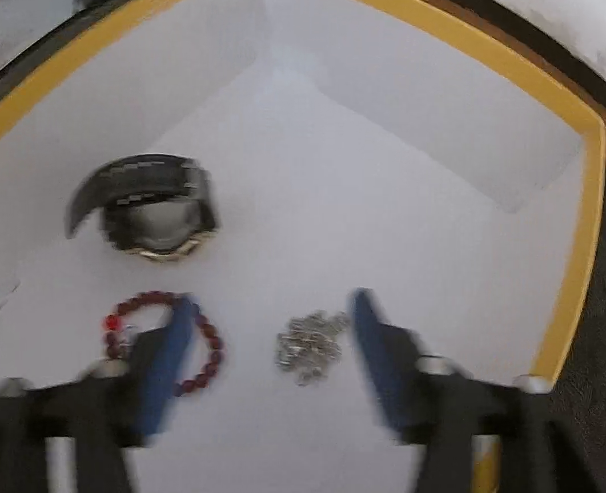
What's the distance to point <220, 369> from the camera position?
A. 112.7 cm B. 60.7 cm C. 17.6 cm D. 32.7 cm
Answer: C
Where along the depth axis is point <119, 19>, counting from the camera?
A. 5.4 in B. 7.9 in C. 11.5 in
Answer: A
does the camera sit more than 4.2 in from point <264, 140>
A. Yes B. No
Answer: A
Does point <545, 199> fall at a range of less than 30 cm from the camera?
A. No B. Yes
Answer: B
